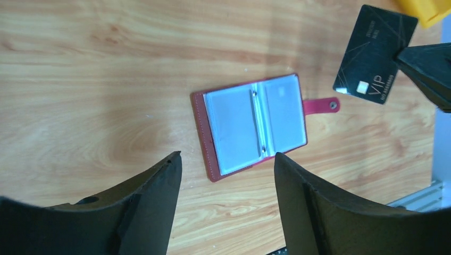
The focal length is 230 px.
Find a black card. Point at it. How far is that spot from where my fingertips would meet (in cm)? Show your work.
Where the fingertips would meet: at (227, 156), depth ≈ 14.9 cm
Black card: at (384, 28), depth ≈ 21.4 cm
Forward = object depth - fingertip depth = 21.4 - 14.9 = 6.5 cm
Right of the fingertips ≈ 14.7 cm
Down from the fingertips ≈ -11.3 cm
Total distance = sqrt(forward^2 + right^2 + down^2) = sqrt(6.5^2 + 14.7^2 + (-11.3)^2) = 19.6 cm
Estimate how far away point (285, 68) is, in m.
0.31
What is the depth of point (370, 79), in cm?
22.1
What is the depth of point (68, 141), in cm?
19.8
